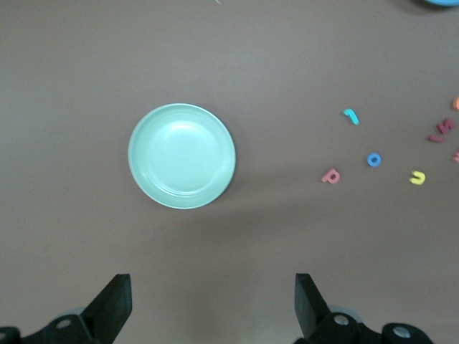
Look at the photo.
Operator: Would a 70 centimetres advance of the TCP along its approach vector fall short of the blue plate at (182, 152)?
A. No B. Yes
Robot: A
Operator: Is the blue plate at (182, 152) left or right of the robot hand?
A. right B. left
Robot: B
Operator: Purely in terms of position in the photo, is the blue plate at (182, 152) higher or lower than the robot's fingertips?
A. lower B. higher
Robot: B
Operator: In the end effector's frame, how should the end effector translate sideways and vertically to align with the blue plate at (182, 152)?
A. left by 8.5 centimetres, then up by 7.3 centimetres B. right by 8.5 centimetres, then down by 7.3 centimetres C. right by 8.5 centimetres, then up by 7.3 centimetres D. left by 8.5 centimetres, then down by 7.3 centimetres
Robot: A
